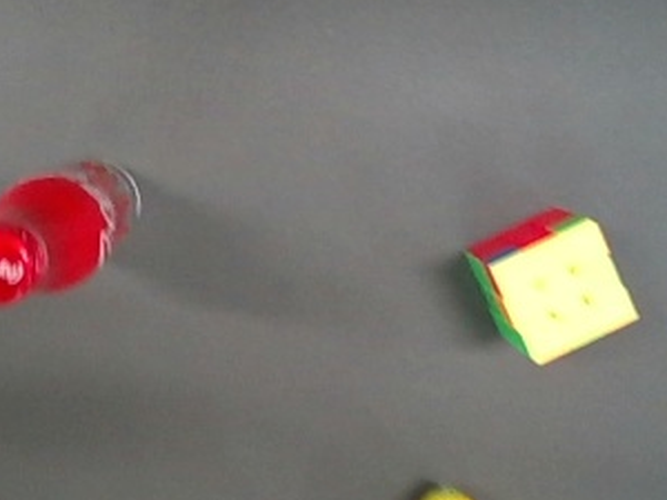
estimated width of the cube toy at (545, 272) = 6.3 cm.
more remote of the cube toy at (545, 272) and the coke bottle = The cube toy.
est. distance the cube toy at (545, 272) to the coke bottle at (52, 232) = 25.1 cm.
